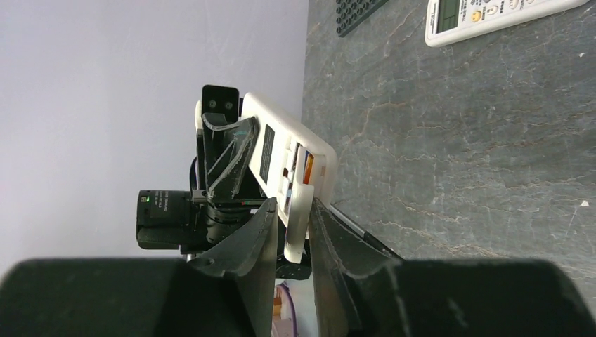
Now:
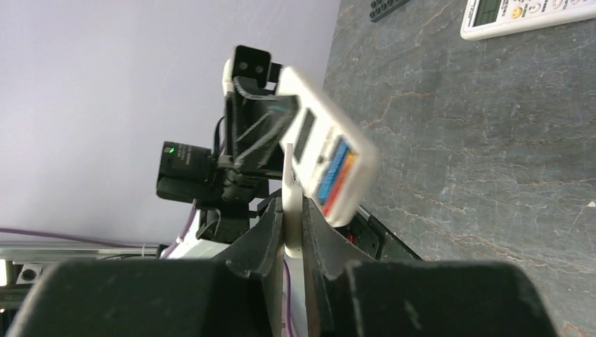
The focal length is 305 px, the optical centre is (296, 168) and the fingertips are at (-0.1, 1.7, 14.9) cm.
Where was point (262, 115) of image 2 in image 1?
[229, 144]
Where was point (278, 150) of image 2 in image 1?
[249, 175]
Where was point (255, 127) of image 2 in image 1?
[223, 156]
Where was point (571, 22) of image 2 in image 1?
[531, 19]
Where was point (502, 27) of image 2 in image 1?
[464, 32]
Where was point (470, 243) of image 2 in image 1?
[468, 253]
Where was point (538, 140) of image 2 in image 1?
[519, 141]
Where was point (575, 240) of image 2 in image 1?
[574, 243]
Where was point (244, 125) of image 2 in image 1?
[214, 157]
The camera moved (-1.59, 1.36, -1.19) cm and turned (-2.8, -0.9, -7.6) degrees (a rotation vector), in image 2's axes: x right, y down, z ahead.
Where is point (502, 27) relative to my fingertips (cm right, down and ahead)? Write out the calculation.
Same point in image 1: (464, 32)
Lens distortion: small
Corrected for the turn = (464, 32) rotated by (2.8, 0.9, 7.6) degrees = (492, 37)
Disparity in x = 492 − 502 = -10 px
Pixels from centre = 492 − 296 = 196 px
Depth = (focal length × move right − pixels from centre × move ahead) / disparity = (305 × (-1.59) − 196 × (-1.19)) / (-10) = (-484.95 − (-233.24)) / (-10) = -251.71 / (-10) = 25.2 cm
Right of the camera ≈ 17.2 cm
Down from the camera ≈ -11.9 cm
From the fingertips = (right, down, depth) − fingertips = (17.2, -11.9, 25.2) − (-0.1, 1.7, 14.9) = (17.3, -13.6, 10.3) cm
If I closed now, would that point be between the fingertips? no
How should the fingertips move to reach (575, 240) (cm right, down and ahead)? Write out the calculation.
Same point in image 1: (574, 243)
Lens distortion: small
Corrected for the turn = (574, 243) rotated by (2.8, 0.9, 7.6) degrees = (568, 265)
Disparity in y = 265 − 240 = 25 px
Pixels from centre = 265 − 168 = 97 px
Depth = (focal length × move down − pixels from centre × move ahead) / disparity = (305 × 1.36 − 97 × (-1.19)) / 25 = (414.8 − (-115.43)) / 25 = 530.23 / 25 = 21.2 cm
Right of the camera ≈ 19.6 cm
Down from the camera ≈ 5.1 cm
From the fingertips = (right, down, depth) − fingertips = (19.6, 5.1, 21.2) − (-0.1, 1.7, 14.9) = (19.7, 3.4, 6.3) cm
If I closed now, would that point be between the fingertips? no
